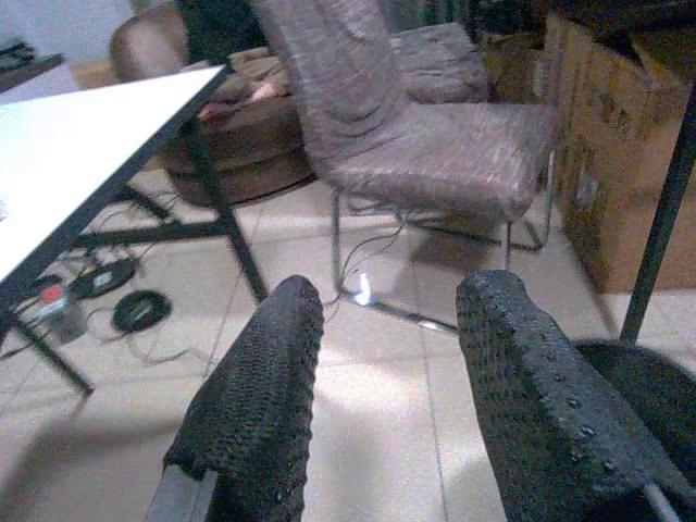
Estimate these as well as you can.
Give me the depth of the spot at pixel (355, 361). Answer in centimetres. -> 101.8 cm
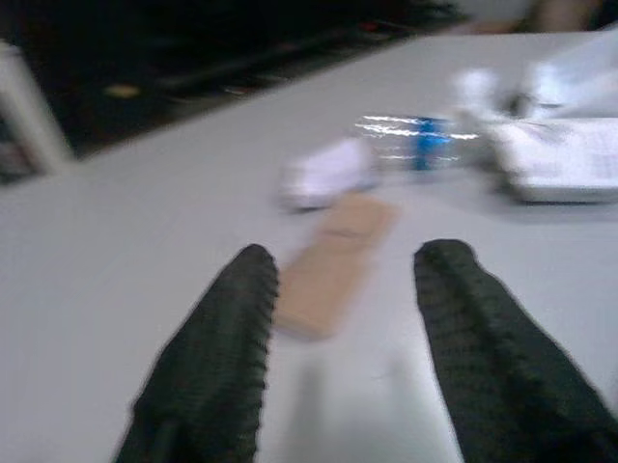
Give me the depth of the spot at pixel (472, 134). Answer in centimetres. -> 37.9 cm
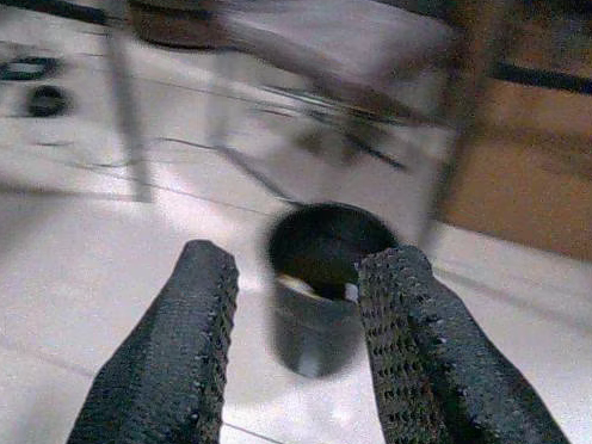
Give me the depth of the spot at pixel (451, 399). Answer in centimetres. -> 6.2 cm
